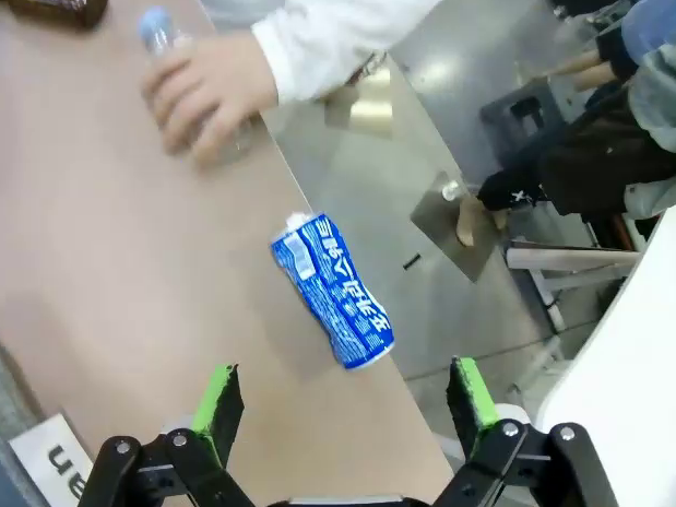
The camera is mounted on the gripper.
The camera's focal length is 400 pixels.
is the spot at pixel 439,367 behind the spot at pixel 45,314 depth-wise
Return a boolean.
true
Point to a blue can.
332,291
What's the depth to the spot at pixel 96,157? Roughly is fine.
around 29 cm
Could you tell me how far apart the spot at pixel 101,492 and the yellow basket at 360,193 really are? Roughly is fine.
no yellow basket in this image
